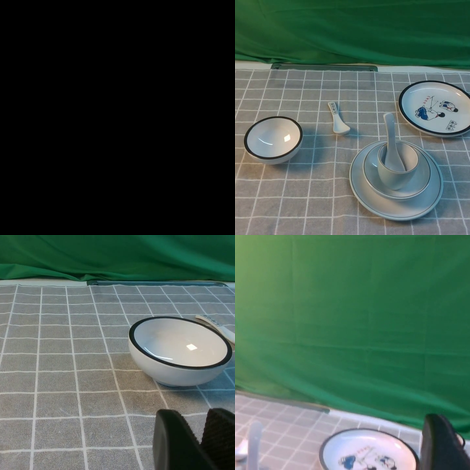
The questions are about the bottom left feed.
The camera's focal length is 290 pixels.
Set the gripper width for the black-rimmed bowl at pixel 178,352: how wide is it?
I'd say 110 millimetres.
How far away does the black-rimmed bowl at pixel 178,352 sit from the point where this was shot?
Estimated at 364 millimetres.
